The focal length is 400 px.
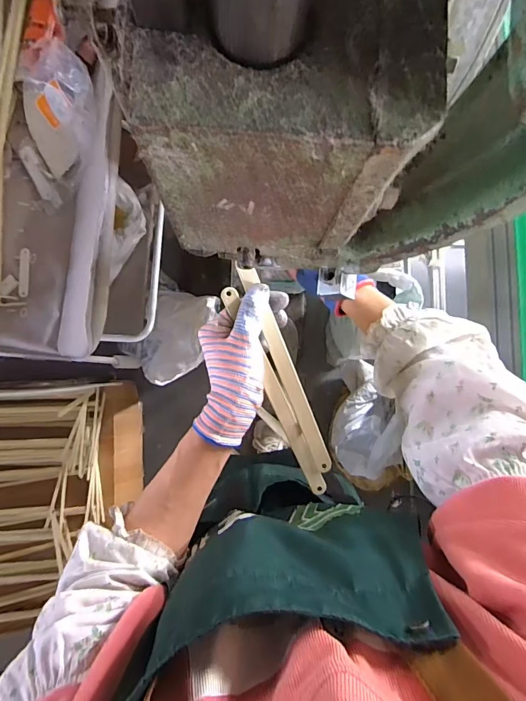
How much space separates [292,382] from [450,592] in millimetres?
211

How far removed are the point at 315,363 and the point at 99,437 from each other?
840mm

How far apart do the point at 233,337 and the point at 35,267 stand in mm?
576

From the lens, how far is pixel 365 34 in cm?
13.2

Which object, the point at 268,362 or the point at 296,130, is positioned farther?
the point at 268,362

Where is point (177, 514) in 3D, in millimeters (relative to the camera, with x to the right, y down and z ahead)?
(-80, 154, 377)

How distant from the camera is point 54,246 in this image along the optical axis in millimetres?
779

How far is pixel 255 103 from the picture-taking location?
0.423 feet

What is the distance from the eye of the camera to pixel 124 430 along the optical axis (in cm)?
139.4

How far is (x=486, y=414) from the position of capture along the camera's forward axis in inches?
13.32

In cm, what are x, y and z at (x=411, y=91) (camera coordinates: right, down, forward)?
(4.8, -8.3, 12.9)

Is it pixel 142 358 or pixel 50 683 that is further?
pixel 142 358

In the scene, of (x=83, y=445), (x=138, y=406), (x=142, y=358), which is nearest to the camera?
(x=83, y=445)

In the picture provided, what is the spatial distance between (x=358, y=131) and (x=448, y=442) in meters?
0.279

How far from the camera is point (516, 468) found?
303mm

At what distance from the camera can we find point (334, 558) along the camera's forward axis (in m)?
0.292

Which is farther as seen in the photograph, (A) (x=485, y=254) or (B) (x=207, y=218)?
(A) (x=485, y=254)

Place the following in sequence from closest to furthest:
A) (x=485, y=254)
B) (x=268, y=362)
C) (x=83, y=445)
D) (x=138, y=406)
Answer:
(x=268, y=362) → (x=485, y=254) → (x=83, y=445) → (x=138, y=406)

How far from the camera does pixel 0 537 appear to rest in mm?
1386

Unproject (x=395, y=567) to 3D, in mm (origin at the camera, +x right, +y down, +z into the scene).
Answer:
(91, 150, 277)

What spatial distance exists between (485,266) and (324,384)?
34.53 inches

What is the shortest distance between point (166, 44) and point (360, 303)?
377mm

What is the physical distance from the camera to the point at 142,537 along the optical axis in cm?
36.6
